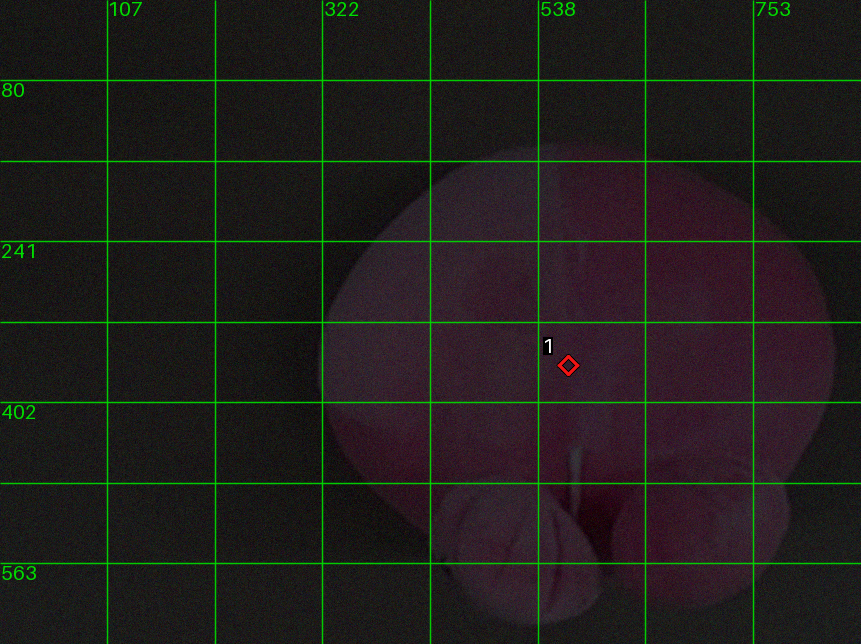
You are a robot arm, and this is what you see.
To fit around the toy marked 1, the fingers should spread eighteen centimetres.
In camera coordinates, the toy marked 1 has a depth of forty-four centimetres.
